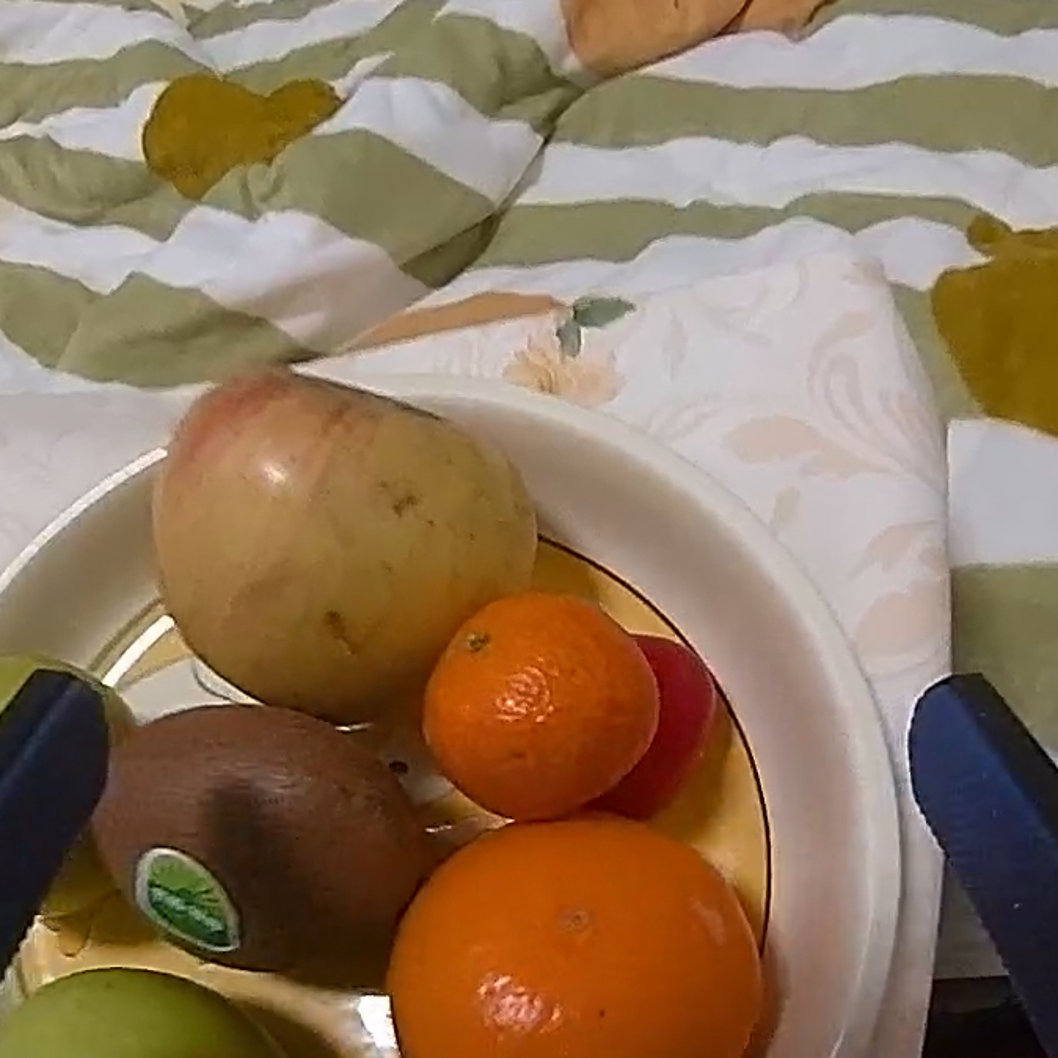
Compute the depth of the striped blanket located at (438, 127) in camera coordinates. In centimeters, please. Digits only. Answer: 57.0
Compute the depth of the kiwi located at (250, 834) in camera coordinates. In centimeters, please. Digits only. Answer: 12.8
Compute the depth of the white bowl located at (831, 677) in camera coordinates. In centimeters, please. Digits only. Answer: 15.1
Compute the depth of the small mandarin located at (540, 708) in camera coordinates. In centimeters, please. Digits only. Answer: 13.3
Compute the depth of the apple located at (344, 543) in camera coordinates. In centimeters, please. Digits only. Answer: 14.6
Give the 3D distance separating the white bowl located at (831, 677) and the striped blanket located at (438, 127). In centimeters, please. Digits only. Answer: 48.2
